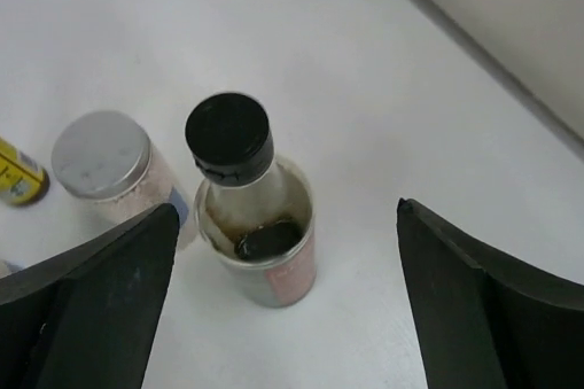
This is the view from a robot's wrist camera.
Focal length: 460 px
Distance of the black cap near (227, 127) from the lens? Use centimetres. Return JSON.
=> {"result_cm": 16.7}
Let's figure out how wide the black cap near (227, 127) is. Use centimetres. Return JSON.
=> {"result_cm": 3.0}
